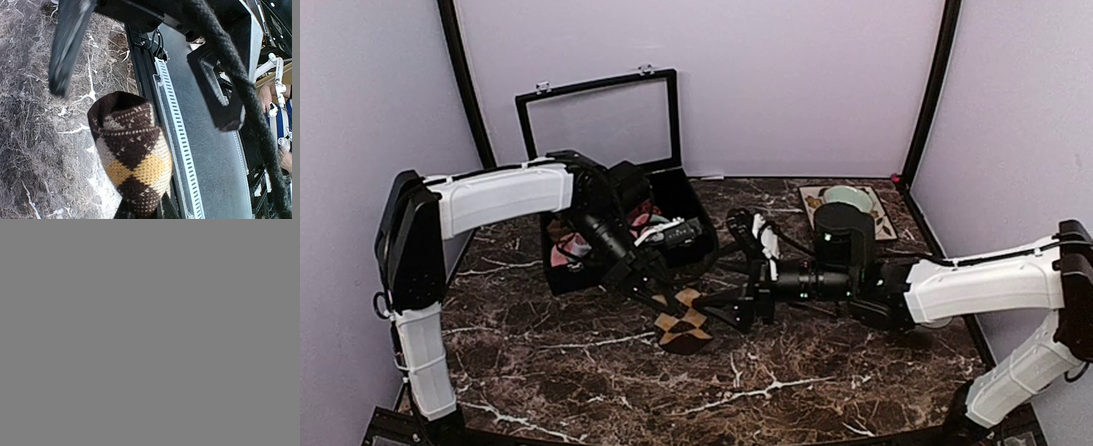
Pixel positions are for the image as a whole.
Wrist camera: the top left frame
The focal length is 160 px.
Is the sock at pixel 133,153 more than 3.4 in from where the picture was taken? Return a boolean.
False
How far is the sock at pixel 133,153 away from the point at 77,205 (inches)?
8.1 in
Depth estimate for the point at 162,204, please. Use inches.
2.7 in
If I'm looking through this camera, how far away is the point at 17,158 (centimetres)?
17.1 cm
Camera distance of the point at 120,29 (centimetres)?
42.2 cm
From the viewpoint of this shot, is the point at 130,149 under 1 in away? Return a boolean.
False
